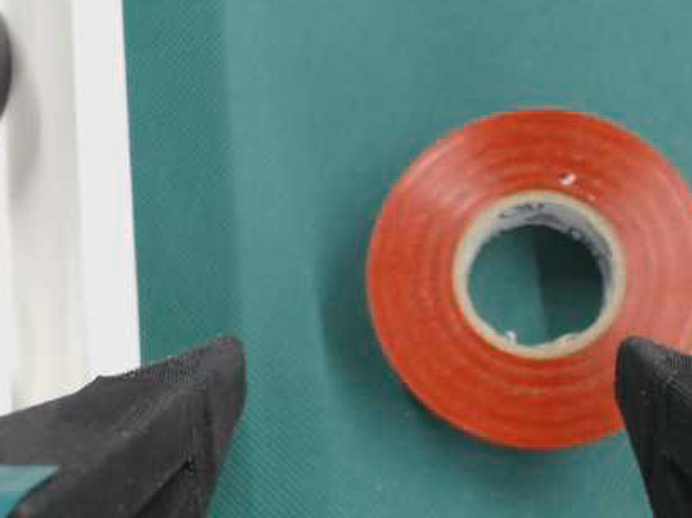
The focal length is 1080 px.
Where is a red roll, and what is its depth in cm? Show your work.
Location: (565, 171)
Edge pixels: (417, 397), (656, 153)
Span in pixels = √((656 - 417)² + (397 - 153)²) = 342 px
Real span ≈ 7.3 cm
Distance = focal length · real span / span in pixels = 1080 · 7.3 / 342 = 23.1 cm
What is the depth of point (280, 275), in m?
0.250
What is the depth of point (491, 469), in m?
0.239
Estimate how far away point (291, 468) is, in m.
0.241
